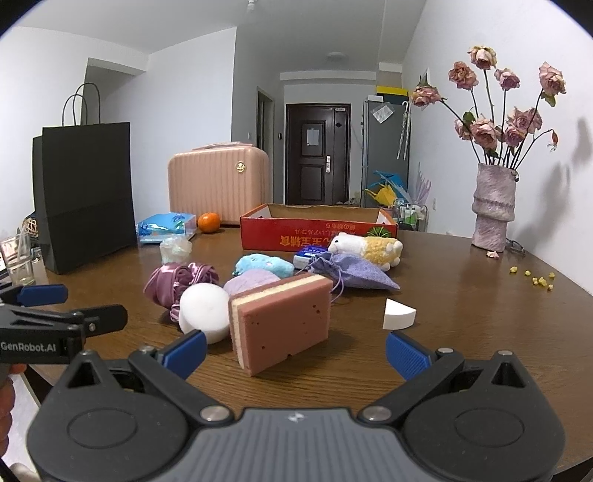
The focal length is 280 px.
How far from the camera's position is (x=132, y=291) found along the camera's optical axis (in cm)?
38.6

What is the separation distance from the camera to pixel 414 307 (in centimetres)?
36.0

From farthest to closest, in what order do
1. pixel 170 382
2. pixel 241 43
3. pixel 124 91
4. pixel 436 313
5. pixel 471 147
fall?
pixel 124 91 > pixel 241 43 > pixel 471 147 > pixel 436 313 > pixel 170 382

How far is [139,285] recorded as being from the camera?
412 millimetres

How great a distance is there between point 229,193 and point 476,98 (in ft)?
4.31

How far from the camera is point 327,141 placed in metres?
4.67

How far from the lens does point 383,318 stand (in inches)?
13.02

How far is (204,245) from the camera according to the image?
62.7 cm

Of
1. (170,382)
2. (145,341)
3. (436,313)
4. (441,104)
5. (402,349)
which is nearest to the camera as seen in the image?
(170,382)

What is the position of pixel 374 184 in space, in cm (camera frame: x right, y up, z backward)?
(86.0, 93.6, -291.3)

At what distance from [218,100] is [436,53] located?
232.3 centimetres

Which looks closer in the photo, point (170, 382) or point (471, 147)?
point (170, 382)

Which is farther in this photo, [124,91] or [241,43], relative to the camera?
[124,91]

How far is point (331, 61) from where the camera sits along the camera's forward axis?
11.357 ft

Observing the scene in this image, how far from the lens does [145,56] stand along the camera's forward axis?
2481mm

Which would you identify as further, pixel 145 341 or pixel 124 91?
pixel 124 91

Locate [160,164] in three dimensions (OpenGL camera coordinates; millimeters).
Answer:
(-1736, 1318, -3028)

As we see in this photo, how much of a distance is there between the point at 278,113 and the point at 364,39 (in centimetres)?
213.0

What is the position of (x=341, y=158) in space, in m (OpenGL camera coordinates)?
(0.800, 1.999, -4.725)

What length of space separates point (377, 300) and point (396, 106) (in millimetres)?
3195

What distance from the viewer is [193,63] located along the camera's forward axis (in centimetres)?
248.8

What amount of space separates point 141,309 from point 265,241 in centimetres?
30.5

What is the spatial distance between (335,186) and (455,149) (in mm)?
3619
